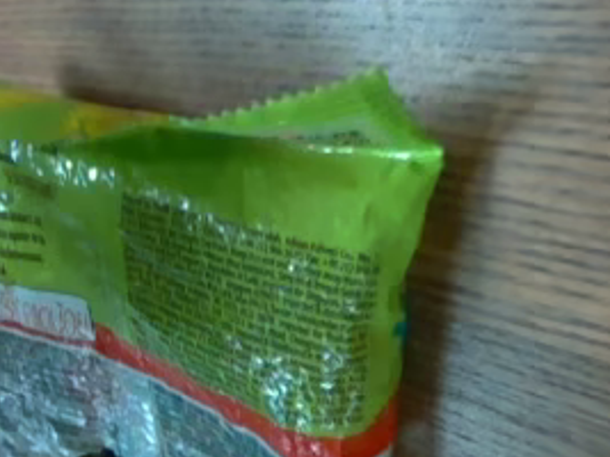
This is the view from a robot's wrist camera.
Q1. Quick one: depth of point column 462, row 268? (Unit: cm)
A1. That's 14.0 centimeters.

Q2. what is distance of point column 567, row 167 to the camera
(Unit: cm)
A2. Its depth is about 12.1 centimeters.

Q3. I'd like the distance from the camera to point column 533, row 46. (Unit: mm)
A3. 120 millimeters.

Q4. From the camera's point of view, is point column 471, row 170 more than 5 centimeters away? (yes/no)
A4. Yes.

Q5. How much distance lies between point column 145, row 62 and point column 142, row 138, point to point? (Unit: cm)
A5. It comes to 4.0 centimeters.

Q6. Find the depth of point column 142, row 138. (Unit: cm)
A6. About 15.5 centimeters from the camera.

